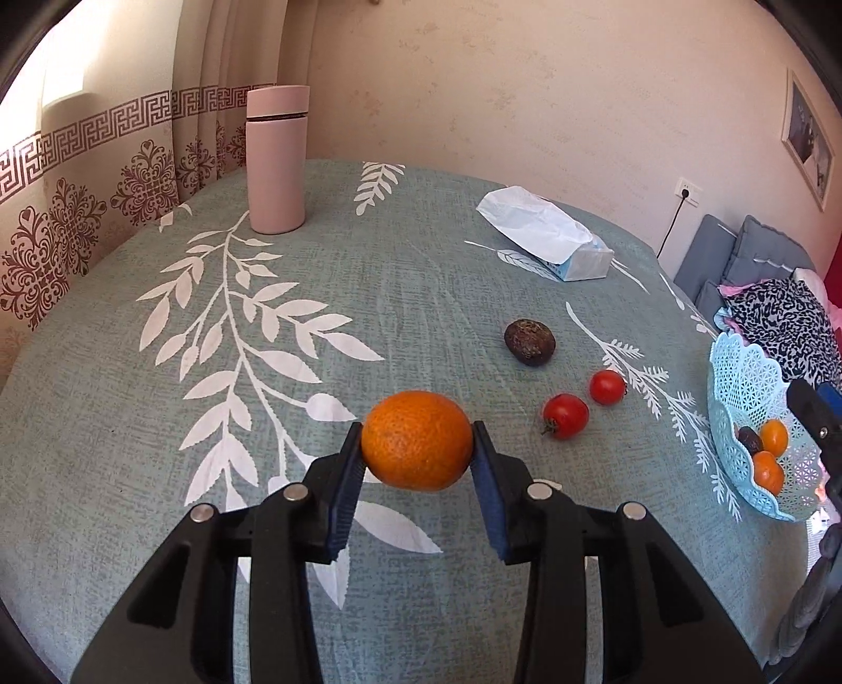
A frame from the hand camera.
Comparing the tissue box @ 558,237 with the dark wrinkled fruit @ 530,342, which is smaller in real life? -> the dark wrinkled fruit
Would a person carrying the dark wrinkled fruit @ 530,342 over to the pink flask have to move it toward the right or the left side of the photo? -> left
Which direction, right or left, gets the tissue box @ 558,237 over to the orange @ 417,440? -> left
Image-space vertical direction needed to move the tissue box @ 558,237 onto the dark wrinkled fruit @ 530,342: up or down? -> down
In terms of width, is the orange @ 417,440 larger than 8.7 centimetres? -> no
The orange @ 417,440 stays put; to reach it, must the tissue box @ 558,237 move farther from the camera or closer to it? -> closer
Quick one: is the dark wrinkled fruit @ 530,342 closer to the lens than the orange @ 417,440, or farther? -> farther
To bring the pink flask over to the dark wrinkled fruit @ 530,342, does the robot need to move it down or up in the image? -> down
